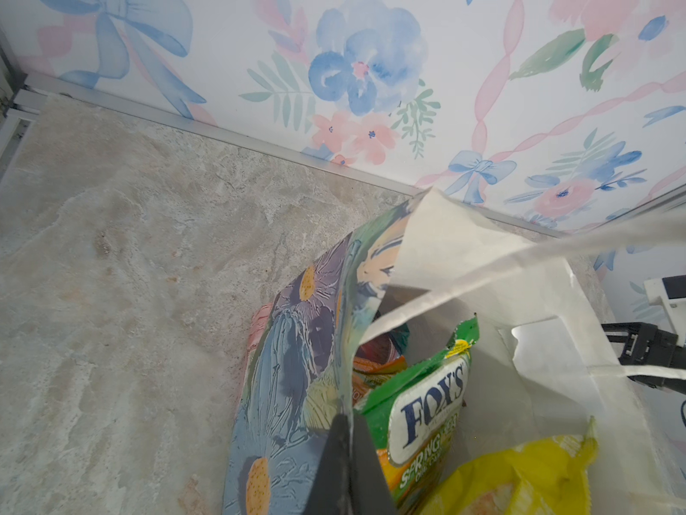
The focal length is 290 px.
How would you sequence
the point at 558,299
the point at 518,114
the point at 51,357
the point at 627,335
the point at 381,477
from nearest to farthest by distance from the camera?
the point at 381,477 → the point at 558,299 → the point at 51,357 → the point at 627,335 → the point at 518,114

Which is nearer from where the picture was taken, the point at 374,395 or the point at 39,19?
the point at 374,395

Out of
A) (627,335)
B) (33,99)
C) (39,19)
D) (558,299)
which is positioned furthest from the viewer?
(627,335)

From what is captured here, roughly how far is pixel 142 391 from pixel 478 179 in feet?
2.026

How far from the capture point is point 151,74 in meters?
0.374

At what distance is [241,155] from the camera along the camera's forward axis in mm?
418

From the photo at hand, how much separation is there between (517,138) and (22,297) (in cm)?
67.7

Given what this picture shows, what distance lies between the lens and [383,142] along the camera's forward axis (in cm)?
48.7

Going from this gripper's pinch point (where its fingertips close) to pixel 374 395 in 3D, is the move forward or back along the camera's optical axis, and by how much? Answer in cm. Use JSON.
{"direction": "forward", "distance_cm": 5.3}

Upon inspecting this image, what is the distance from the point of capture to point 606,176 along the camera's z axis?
604 millimetres

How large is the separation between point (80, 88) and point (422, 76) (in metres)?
0.437

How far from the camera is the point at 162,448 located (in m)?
0.257

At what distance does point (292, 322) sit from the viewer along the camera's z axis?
182 millimetres

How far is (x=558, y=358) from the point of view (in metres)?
0.191

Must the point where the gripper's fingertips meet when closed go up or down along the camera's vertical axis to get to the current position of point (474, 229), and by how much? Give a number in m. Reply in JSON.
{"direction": "up", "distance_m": 0.067}

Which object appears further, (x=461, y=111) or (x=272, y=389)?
(x=461, y=111)

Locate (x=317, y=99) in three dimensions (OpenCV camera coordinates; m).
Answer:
(-0.036, -0.209, 0.415)

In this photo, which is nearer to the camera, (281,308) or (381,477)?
(381,477)

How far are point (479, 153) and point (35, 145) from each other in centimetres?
61.6

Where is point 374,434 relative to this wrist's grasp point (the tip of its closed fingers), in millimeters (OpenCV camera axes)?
(13, 25, 41)

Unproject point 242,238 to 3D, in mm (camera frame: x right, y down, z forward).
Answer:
(-127, -22, 368)

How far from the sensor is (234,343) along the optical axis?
0.315 m

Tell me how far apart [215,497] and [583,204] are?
2.889 feet

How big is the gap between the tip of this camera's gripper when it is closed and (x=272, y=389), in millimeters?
105

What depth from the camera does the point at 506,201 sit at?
65.7 centimetres

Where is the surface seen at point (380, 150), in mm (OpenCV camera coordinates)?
(65, -172, 500)

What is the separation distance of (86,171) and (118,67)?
135 millimetres
